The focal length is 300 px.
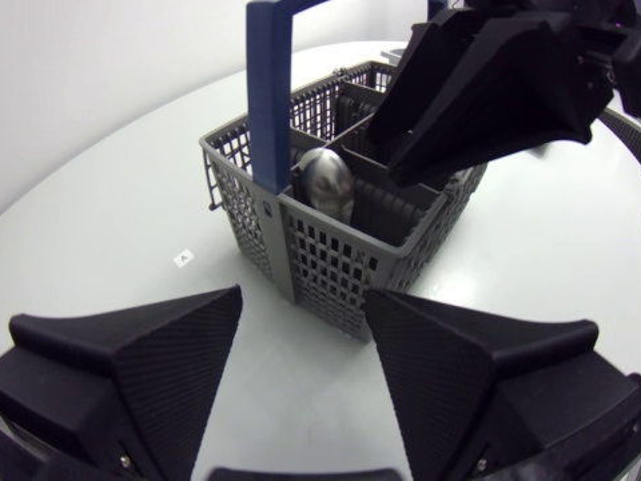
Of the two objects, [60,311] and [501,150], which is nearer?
[501,150]

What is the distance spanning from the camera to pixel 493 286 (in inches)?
9.51

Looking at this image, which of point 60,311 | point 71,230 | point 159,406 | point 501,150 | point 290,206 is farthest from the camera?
point 71,230

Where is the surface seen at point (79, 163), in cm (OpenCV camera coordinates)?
(-40.8, -12.3, 38.2)

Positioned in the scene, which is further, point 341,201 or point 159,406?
point 341,201

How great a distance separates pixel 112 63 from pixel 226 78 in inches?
10.07

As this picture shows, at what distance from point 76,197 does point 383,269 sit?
1.403 feet

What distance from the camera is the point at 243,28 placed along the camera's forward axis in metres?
0.54

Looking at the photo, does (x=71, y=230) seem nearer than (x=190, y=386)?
No

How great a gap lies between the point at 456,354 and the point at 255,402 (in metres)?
0.18

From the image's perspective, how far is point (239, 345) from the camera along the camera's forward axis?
0.21 metres

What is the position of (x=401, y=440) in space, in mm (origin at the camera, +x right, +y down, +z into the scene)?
(56, 135, 168)

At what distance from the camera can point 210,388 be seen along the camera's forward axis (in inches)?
3.25

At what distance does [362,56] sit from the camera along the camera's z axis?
64.5cm

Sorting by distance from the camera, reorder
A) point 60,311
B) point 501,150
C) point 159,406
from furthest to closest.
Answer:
point 60,311
point 501,150
point 159,406

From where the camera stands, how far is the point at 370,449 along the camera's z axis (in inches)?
6.50

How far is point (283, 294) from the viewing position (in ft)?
0.76

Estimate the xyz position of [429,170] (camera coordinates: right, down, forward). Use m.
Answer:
(0.039, -0.025, 0.102)

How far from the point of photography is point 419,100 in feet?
0.51

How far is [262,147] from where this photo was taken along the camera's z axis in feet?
0.43

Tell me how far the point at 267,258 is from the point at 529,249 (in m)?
0.26

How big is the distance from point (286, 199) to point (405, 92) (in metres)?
0.09

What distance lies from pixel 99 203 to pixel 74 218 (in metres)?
0.04
